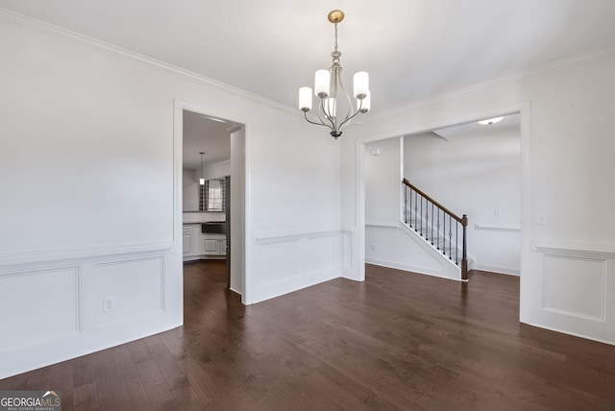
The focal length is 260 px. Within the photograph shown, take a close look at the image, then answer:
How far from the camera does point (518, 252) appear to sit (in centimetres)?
499

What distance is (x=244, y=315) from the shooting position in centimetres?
321

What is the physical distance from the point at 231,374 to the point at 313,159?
128 inches

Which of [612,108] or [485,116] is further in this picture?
[485,116]

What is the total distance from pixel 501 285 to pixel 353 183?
2945 millimetres

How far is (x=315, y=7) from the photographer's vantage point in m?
1.97

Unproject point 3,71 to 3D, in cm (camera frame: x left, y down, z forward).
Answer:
(236, -104, 204)

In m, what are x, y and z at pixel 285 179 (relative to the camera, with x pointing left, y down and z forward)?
(0.33, -0.40, 4.01)

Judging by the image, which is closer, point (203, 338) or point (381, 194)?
point (203, 338)

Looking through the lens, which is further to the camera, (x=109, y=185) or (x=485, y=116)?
(x=485, y=116)

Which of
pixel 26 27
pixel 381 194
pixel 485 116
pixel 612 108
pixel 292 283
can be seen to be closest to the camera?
pixel 26 27

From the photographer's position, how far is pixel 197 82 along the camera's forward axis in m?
3.07

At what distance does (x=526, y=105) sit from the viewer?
2.96 metres

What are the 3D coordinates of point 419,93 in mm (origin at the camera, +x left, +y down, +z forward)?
(-1495, -1495, 3508)

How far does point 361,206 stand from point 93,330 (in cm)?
383

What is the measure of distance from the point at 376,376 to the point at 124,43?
3.65 meters

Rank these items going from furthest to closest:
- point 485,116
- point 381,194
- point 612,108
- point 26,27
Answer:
point 381,194, point 485,116, point 612,108, point 26,27

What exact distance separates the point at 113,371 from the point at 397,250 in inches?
190

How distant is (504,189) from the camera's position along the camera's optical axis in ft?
16.9

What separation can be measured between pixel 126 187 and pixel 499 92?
425 cm

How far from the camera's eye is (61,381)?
198 centimetres

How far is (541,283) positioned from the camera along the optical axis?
287 centimetres

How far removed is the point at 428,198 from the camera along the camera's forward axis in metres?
5.20
